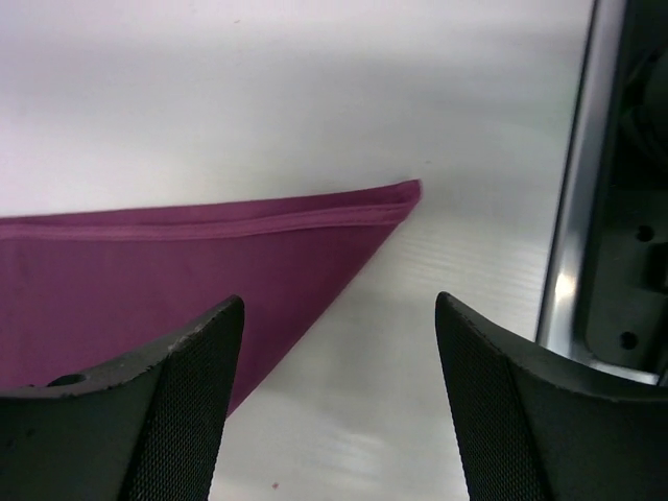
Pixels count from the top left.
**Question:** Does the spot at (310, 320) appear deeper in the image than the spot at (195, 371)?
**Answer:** yes

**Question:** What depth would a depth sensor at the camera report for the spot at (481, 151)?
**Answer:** about 7.0 inches

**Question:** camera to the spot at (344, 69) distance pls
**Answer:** about 7.7 inches

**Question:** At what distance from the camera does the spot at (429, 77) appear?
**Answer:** about 7.3 inches

